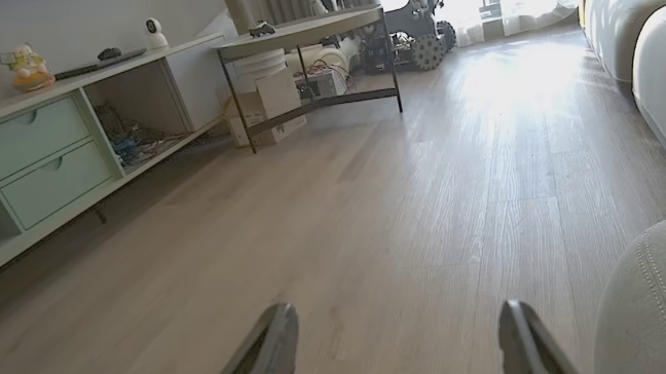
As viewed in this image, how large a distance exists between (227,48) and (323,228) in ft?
3.677

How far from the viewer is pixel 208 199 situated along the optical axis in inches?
77.69

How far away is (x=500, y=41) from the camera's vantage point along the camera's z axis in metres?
3.304

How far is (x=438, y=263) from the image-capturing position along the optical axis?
3.640 ft

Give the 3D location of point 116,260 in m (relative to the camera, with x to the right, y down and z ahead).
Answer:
(-0.680, 0.238, 1.694)

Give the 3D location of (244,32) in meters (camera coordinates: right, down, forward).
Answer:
(-0.487, -0.857, 3.038)

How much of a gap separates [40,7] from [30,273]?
107.4cm

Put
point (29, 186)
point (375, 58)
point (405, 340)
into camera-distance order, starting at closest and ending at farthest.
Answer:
point (405, 340), point (29, 186), point (375, 58)

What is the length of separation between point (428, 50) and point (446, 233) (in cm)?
215.7

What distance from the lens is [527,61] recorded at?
2613 millimetres

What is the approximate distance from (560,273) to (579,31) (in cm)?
249.6

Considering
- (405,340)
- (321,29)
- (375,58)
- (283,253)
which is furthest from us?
(375,58)

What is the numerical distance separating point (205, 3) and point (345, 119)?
123.2 centimetres

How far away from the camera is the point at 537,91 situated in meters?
2.090

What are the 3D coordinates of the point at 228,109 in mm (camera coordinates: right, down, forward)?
(-478, -353, 2504)

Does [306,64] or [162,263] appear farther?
[306,64]

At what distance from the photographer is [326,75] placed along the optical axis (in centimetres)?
289.8

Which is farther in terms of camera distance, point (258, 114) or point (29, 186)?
point (258, 114)

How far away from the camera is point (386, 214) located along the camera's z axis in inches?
56.08

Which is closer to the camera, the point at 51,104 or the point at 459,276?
the point at 459,276

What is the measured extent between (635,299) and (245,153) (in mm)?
2169

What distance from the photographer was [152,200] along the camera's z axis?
7.115 feet

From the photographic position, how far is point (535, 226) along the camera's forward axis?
1130mm
